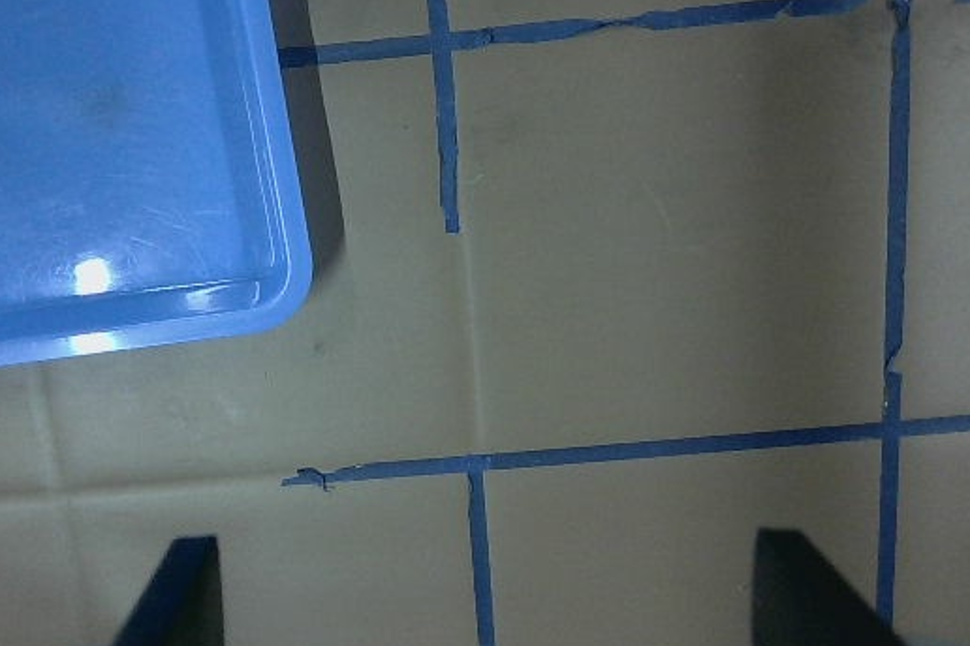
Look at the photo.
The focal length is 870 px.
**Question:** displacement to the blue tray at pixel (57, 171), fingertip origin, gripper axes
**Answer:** 8.2 inches to the left; 2.5 inches up; 12.5 inches forward.

